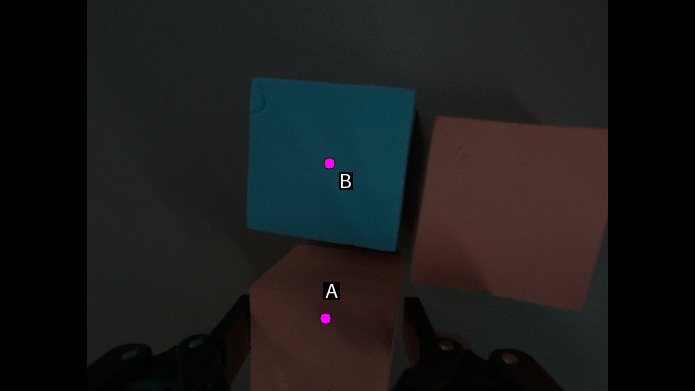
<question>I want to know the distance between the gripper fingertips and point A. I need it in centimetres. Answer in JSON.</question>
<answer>{"answer_cm": 4.1}</answer>
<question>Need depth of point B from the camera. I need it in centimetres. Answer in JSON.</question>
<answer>{"answer_cm": 11.6}</answer>
